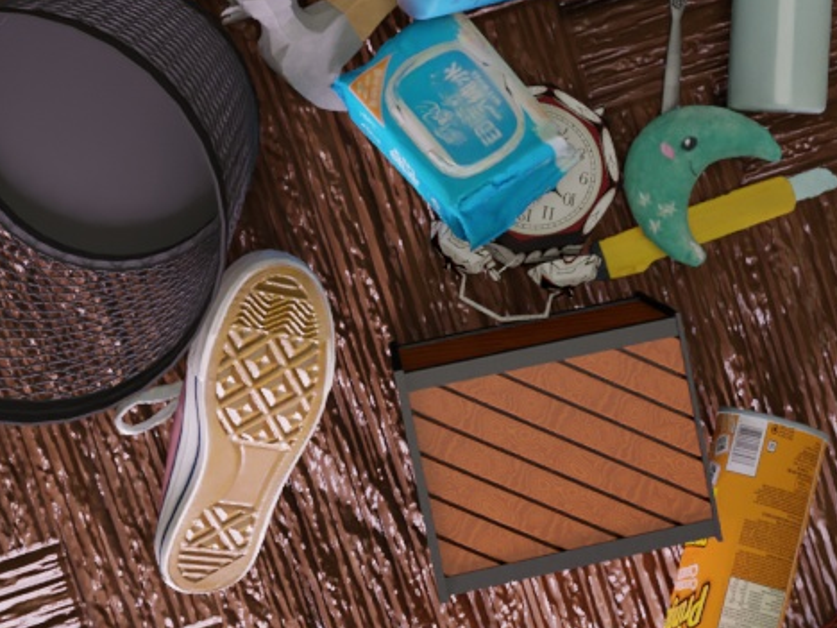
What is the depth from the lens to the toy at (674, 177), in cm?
107.3
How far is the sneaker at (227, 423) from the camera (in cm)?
103.8
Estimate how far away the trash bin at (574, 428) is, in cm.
103.1
